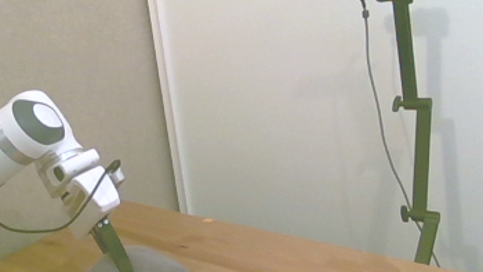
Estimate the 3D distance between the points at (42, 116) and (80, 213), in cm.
17.7
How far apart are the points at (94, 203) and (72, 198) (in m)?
0.091
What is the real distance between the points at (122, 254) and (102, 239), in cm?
4.0
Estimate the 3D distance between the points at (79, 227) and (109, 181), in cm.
14.7
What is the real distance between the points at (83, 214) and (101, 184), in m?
0.091
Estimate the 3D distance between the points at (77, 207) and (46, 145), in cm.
13.1
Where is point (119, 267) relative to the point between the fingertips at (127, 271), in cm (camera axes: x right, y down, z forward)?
-1.2, -0.9, -1.1
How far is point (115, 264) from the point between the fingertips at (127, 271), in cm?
2.3
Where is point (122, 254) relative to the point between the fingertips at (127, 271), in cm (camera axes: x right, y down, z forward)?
-0.8, -2.8, -0.4
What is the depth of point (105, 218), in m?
0.893
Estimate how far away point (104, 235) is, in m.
0.886
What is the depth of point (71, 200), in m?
0.919
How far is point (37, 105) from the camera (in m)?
0.842
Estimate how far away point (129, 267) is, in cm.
89.3
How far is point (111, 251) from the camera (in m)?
0.886
